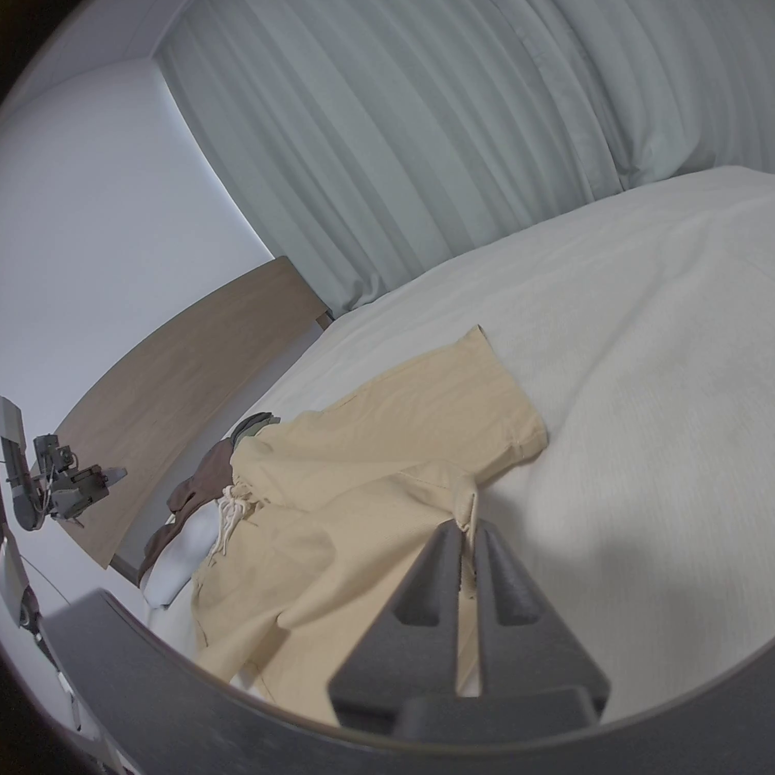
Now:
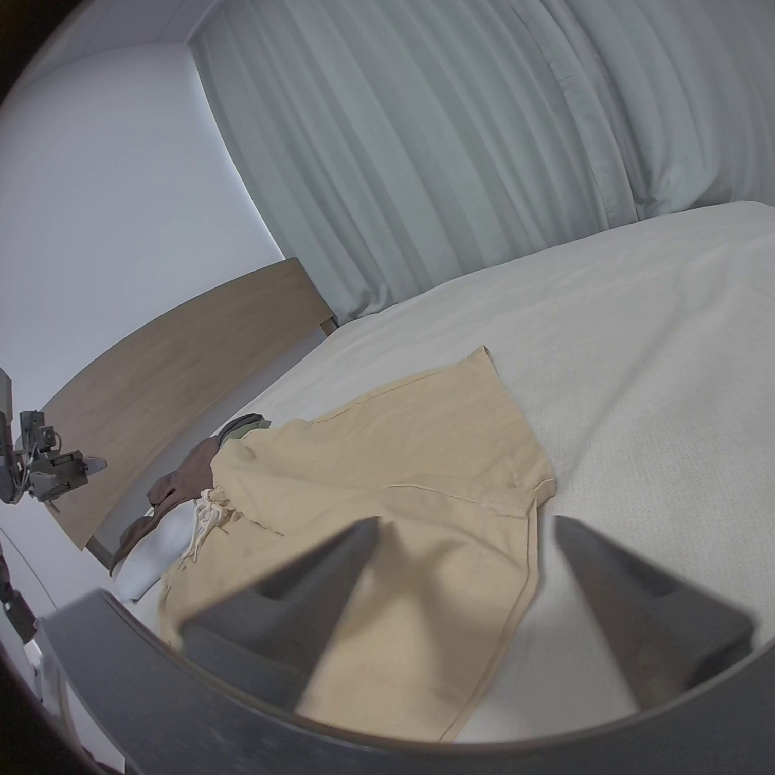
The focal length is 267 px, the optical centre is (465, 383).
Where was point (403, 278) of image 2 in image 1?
[394, 266]
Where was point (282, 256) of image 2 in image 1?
[271, 255]
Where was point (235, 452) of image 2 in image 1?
[253, 447]
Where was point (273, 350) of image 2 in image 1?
[272, 349]
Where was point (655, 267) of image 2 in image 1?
[637, 238]
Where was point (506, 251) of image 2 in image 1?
[494, 230]
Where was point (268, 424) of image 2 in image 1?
[278, 420]
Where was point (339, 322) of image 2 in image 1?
[334, 315]
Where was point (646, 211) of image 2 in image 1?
[629, 181]
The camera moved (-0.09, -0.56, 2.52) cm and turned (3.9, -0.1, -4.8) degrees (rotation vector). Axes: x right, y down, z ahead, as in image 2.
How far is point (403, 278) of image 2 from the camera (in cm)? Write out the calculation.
In image 1: (394, 266)
Lens distortion: too large to triangulate
Depth ≈ 118.1 cm
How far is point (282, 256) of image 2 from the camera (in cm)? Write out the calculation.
In image 1: (271, 255)
Lens distortion: too large to triangulate
Depth ≈ 117.7 cm
